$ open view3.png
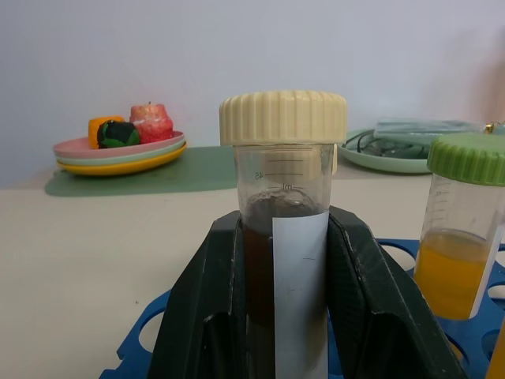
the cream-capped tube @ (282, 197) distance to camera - 8 centimeters
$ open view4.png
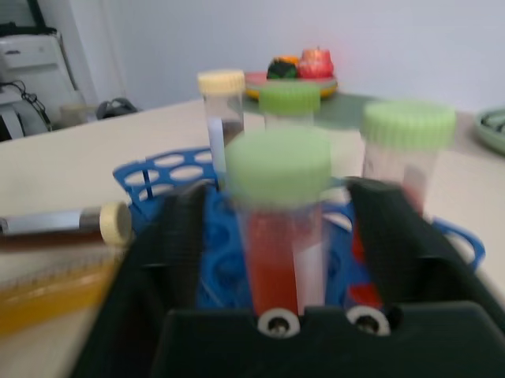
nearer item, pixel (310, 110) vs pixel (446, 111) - Pixel (446, 111)
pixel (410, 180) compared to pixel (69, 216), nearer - Pixel (410, 180)
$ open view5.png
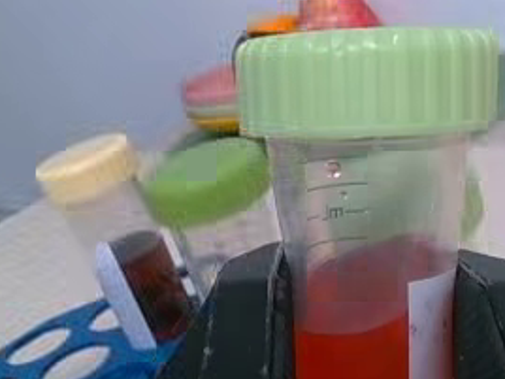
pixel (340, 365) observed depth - 10 centimeters
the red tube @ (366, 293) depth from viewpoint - 9 centimeters
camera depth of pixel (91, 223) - 25 centimeters
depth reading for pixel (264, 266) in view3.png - 8 centimeters
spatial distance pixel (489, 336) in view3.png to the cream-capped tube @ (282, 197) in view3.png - 11 centimeters
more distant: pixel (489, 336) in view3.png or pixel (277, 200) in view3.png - Pixel (489, 336) in view3.png
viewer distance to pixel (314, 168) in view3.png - 8 centimeters
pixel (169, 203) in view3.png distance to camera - 35 centimeters
